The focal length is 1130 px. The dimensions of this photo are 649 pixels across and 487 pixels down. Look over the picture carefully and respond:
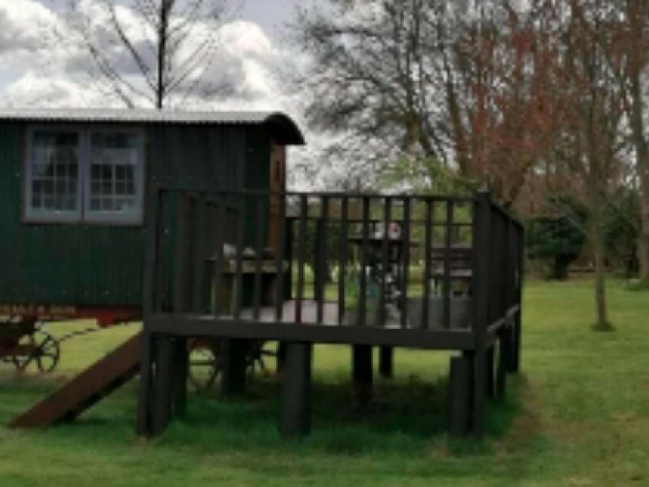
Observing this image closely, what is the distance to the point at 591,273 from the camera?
153ft

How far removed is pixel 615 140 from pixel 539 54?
15.1 ft

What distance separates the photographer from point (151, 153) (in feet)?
40.7

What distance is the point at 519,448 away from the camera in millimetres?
9035

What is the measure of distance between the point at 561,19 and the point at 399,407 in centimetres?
1395

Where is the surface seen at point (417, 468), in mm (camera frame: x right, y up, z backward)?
(669, -1619, -8096)

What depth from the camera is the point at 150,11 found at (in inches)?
1120

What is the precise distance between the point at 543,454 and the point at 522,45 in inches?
664

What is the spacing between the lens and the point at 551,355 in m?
16.8

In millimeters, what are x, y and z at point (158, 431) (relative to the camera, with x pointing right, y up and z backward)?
(-1346, -1529, -9285)

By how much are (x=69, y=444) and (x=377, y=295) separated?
15.5ft

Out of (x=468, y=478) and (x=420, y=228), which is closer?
(x=468, y=478)

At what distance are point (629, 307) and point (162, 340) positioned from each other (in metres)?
19.5

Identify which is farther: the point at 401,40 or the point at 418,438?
the point at 401,40

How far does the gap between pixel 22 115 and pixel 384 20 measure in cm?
2768

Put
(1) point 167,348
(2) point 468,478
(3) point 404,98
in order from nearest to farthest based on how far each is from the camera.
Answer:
(2) point 468,478, (1) point 167,348, (3) point 404,98

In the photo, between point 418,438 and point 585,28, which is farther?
point 585,28

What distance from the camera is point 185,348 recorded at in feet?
33.2

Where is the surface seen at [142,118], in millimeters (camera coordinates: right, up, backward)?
(-1950, 1340, -12272)

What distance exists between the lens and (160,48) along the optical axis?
92.7 feet

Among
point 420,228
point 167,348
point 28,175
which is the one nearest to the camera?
point 167,348

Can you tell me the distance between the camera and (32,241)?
41.6 ft

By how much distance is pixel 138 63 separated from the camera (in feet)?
94.5
